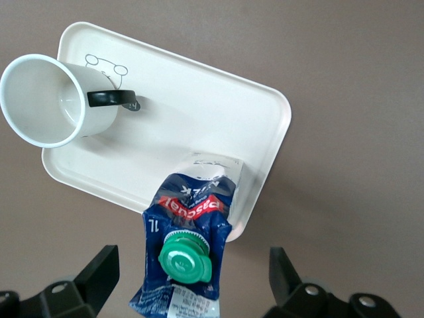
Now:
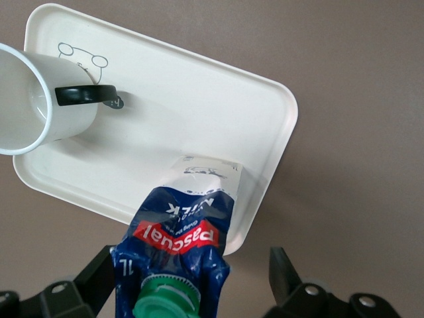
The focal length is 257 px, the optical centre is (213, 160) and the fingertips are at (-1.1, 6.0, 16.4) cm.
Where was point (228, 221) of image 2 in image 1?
[230, 199]
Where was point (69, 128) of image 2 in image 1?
[95, 127]
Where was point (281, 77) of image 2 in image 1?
[277, 85]
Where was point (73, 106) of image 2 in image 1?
[100, 107]
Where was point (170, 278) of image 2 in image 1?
[187, 233]
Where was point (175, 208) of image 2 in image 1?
[188, 189]
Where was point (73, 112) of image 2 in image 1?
[99, 113]
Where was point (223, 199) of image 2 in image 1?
[227, 182]
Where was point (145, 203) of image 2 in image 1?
[163, 184]
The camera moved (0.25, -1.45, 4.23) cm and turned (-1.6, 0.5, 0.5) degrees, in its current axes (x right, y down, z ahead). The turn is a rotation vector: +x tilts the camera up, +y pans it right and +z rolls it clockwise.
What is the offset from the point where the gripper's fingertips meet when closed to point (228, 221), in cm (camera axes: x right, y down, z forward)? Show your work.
Match in image 1: (230, 199)
Lens distortion: small
Corrected for the turn = (230, 199) rotated by (1.6, -0.5, -0.5) degrees = (228, 192)
Disparity in y = 192 - 221 = -29 px
Pixels from centre = 192 - 160 = 32 px
Depth = (focal length * move down - pixels from centre * move ahead) / disparity = (257 * (-1.45) - 32 * 4.23) / (-29) = (-372.65 - 135.36) / (-29) = -508.01 / (-29) = 17.5 cm
Right of the camera = (x - centre x) * depth / focal length = (228 - 213) * 17.5 / 257 = 1.0 cm
Down from the camera = (y - centre y) * depth / focal length = (221 - 160) * 17.5 / 257 = 4.2 cm
Offset = (right, down, depth) - fingertips = (1.0, 4.2, 17.5) - (-1.1, 6.0, 16.4) = (2.1, -1.8, 1.1) cm
Between the fingers? maybe
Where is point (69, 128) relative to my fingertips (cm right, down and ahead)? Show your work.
Match in image 1: (95, 127)
Lens distortion: small
Corrected for the turn = (95, 127) rotated by (1.6, -0.5, -0.5) degrees = (91, 121)
Disparity in x = 91 - 69 = 22 px
Pixels from centre = 91 - 213 = -122 px
Depth = (focal length * move right - pixels from centre * move ahead) / disparity = (257 * 0.25 - (-122) * 4.23) / 22 = (64.25 - (-516.06)) / 22 = 580.31 / 22 = 26.4 cm
Right of the camera = (x - centre x) * depth / focal length = (69 - 213) * 26.4 / 257 = -14.8 cm
Down from the camera = (y - centre y) * depth / focal length = (128 - 160) * 26.4 / 257 = -3.3 cm
Offset = (right, down, depth) - fingertips = (-14.8, -3.3, 26.4) - (-1.1, 6.0, 16.4) = (-13.7, -9.3, 10.0) cm
Between the fingers? no
